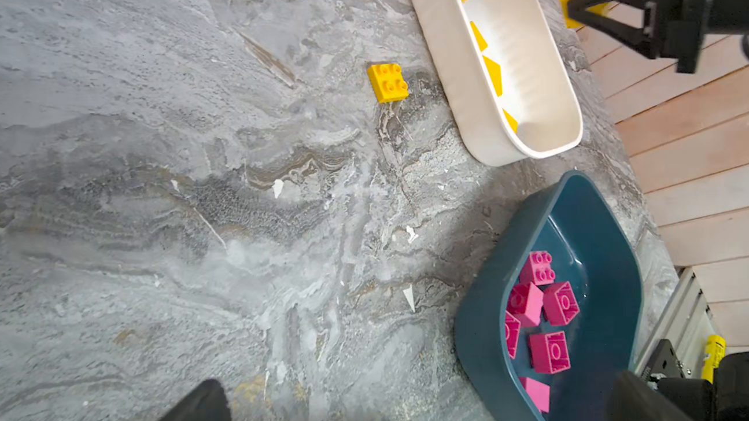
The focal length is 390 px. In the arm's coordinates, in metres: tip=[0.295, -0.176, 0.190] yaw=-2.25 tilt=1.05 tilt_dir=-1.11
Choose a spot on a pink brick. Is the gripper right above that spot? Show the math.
Pink brick: pixel (526, 297)
Going straight down, the gripper lands at: (229, 385)
Gap right in the image ≈ 0.236 m
Gap up in the image ≈ 0.063 m
Image right, in the arm's axes = (cos(yaw), sin(yaw)) = (cos(-2.25), sin(-2.25)) = (-0.628, -0.778)
Image up, in the arm's axes = (-sin(yaw), cos(yaw)) = (0.778, -0.628)
Move = gap right × image right + gap up × image up = 0.236 × (-0.628, -0.778) + 0.063 × (0.778, -0.628) = (-0.099, -0.223) m
Goal = tip + move = (0.295, -0.176) + (-0.099, -0.223) = (0.196, -0.399) m
Length of the move = √((-0.099)² + (-0.223)²) = 0.244 m
Lined up (within 0.02 m)? 0.244 ≥ 0.02, so no
